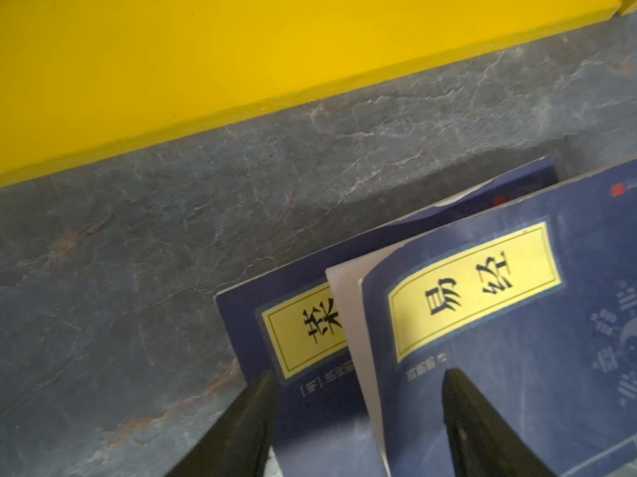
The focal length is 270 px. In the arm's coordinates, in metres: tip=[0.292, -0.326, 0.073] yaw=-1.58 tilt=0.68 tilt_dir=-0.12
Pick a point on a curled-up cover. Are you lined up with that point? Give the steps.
Curled-up cover: at (544, 295)
Where the gripper would land if it went straight down: (346, 367)
Gap right in the picture ≈ 0.099 m
Gap up in the picture ≈ 0.030 m
Picture right, in the arm's axes = (cos(yaw), sin(yaw)) = (cos(-1.58), sin(-1.58)) = (-0.009, -1.000)
Picture up, in the arm's axes = (-sin(yaw), cos(yaw)) = (1.000, -0.009)
Move = gap right × picture right + gap up × picture up = 0.099 × (-0.009, -1.000) + 0.030 × (1.000, -0.009) = (0.029, -0.099) m
Goal = tip + move = (0.292, -0.326) + (0.029, -0.099) = (0.321, -0.425) m
Distance to move = √(0.029² + (-0.099)²) = 0.103 m
Lined up (within 0.02 m)? 0.103 ≥ 0.02, so no
